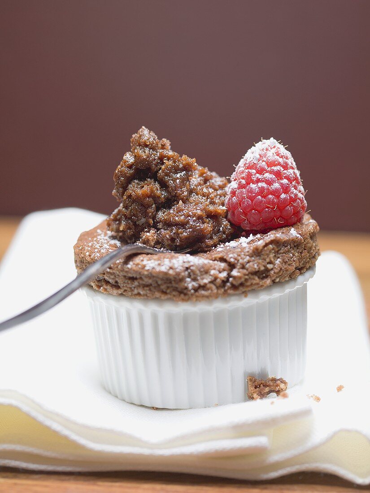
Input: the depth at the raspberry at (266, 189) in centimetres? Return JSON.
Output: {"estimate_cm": 25.4}
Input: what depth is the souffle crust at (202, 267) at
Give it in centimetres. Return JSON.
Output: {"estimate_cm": 24.3}
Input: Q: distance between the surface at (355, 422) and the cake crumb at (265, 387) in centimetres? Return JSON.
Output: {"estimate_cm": 3.4}
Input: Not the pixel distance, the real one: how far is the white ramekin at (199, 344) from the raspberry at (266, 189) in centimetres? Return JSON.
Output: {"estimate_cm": 5.1}
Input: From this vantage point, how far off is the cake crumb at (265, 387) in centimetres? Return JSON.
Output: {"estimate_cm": 25.7}
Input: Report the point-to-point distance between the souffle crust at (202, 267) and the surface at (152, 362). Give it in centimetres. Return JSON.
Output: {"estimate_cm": 3.7}
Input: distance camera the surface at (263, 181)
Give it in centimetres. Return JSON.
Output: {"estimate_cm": 25.5}
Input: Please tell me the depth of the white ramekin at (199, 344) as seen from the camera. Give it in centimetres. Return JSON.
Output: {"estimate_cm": 25.2}
